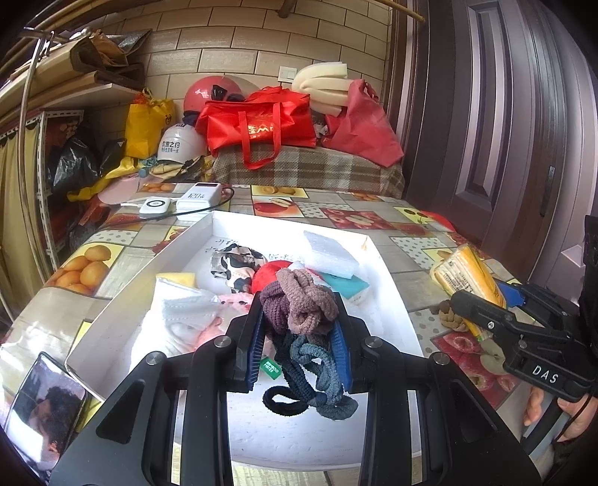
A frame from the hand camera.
<question>Please tell me whether the spot at pixel (169, 154) or the spot at pixel (163, 394) is farther from the camera.</question>
<answer>The spot at pixel (169, 154), by depth.</answer>
<question>Can you tell me which is farther away, the spot at pixel (242, 113) or the spot at pixel (255, 66)?</question>
<answer>The more distant is the spot at pixel (255, 66).</answer>
<question>How much deeper does the spot at pixel (122, 302) sit in the image than the spot at pixel (310, 331)?</question>
<answer>My estimate is 7 cm.</answer>
<question>The spot at pixel (146, 350) — depth?</question>
<answer>Close to 11 cm.</answer>
<question>Please compute the straight-line distance between the spot at pixel (146, 350) and the spot at pixel (122, 302).</question>
<answer>It comes to 7 cm.</answer>
<question>how far is it the spot at pixel (310, 331) to the spot at pixel (169, 154)</question>
<answer>Approximately 87 cm.</answer>
